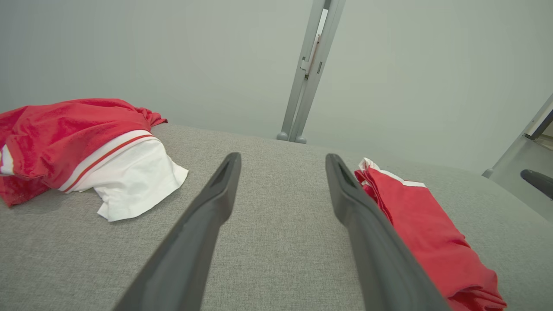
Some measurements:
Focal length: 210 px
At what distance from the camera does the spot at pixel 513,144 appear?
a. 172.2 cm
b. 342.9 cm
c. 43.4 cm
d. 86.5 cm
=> d
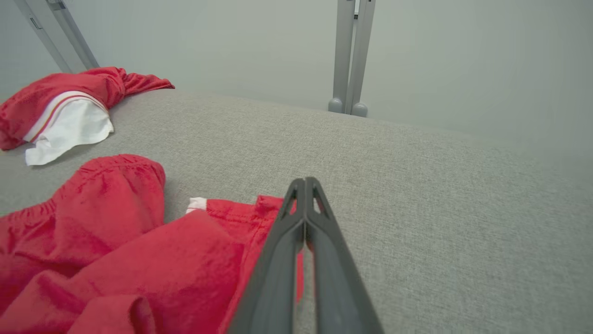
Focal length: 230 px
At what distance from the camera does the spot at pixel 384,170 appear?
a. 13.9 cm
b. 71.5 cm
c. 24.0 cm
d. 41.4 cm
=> c
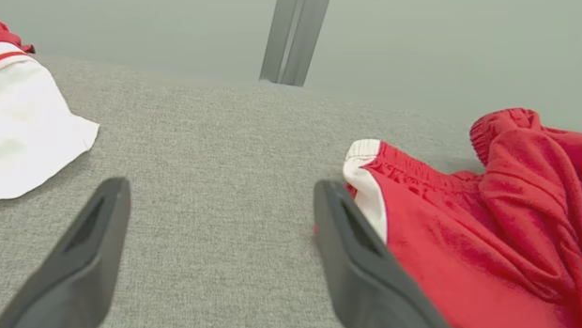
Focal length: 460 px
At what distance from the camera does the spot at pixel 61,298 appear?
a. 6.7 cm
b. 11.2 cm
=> a
